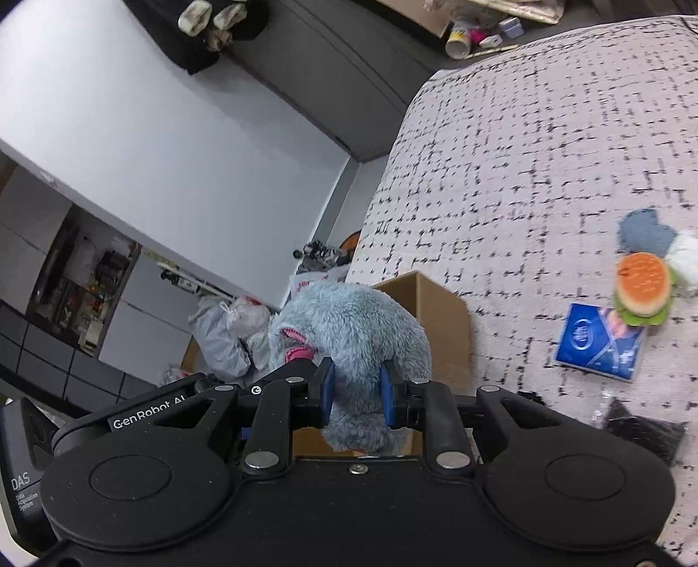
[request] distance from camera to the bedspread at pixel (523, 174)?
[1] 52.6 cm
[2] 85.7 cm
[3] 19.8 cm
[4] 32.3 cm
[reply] 4
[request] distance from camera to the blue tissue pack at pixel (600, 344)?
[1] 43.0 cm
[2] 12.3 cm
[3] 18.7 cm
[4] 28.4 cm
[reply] 3
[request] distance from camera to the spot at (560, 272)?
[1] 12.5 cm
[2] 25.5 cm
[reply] 2
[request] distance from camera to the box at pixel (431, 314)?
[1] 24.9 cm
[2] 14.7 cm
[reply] 1
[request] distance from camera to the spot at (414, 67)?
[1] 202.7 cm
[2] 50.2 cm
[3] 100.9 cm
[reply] 3
